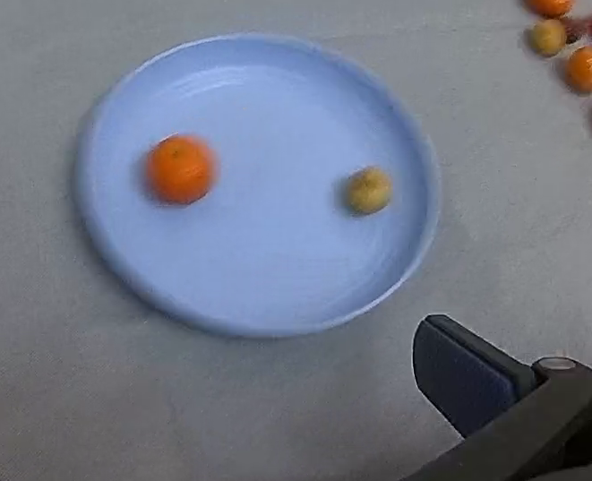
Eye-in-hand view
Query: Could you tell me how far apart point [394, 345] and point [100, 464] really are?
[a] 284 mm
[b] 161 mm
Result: [b] 161 mm
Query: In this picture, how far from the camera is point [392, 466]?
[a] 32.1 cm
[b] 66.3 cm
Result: [a] 32.1 cm
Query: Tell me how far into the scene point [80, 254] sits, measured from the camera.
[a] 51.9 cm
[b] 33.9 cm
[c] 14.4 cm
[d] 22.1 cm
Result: [b] 33.9 cm
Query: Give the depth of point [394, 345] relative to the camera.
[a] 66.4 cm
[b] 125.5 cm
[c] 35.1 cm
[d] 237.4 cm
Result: [c] 35.1 cm
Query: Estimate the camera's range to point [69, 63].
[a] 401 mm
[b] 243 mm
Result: [a] 401 mm
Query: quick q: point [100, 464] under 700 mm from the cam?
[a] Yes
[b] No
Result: [a] Yes
